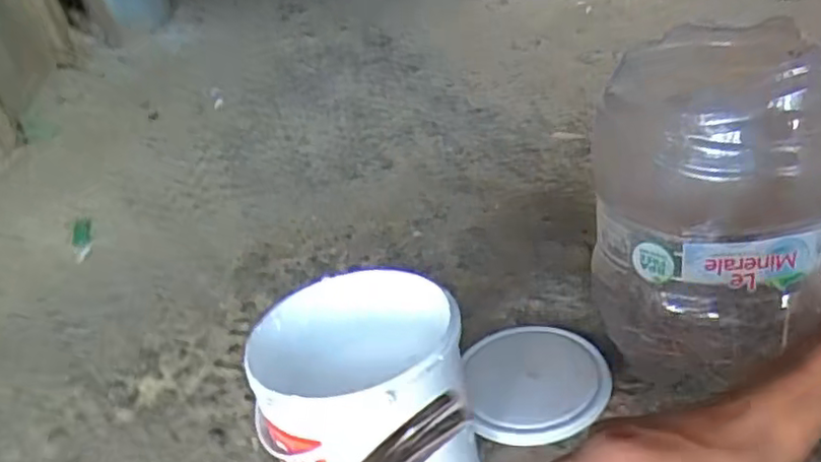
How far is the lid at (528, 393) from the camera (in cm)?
72.6
